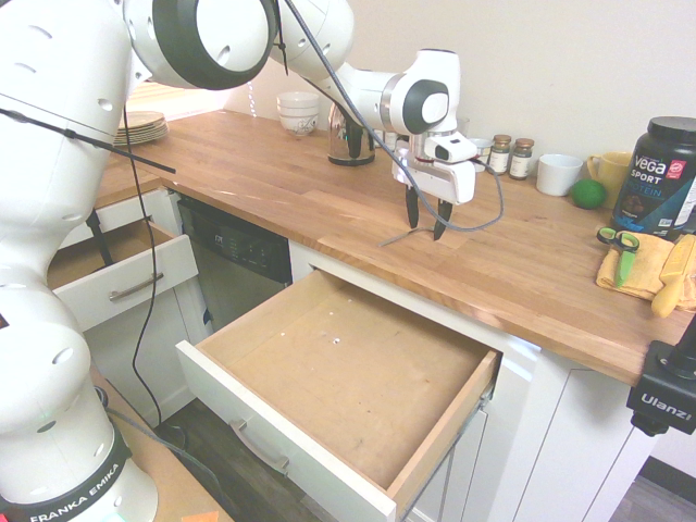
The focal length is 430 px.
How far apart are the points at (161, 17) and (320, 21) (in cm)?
19.0
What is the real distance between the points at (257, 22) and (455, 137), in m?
0.490
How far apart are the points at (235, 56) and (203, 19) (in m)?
0.035
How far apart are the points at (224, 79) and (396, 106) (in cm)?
35.8
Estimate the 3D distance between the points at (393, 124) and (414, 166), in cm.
16.8
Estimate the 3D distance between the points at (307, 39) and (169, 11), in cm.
18.0
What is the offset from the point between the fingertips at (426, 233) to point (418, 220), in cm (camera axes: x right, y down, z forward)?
-1.5, -3.0, 2.3
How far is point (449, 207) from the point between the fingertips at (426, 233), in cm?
9.7
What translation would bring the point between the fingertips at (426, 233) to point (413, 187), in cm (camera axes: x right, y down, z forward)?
-3.1, -9.2, -2.3
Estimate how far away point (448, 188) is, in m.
0.776
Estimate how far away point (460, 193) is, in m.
0.754
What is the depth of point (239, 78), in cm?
37.5
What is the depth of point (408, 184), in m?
0.883
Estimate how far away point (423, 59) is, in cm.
69.2
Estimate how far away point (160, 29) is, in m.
0.343
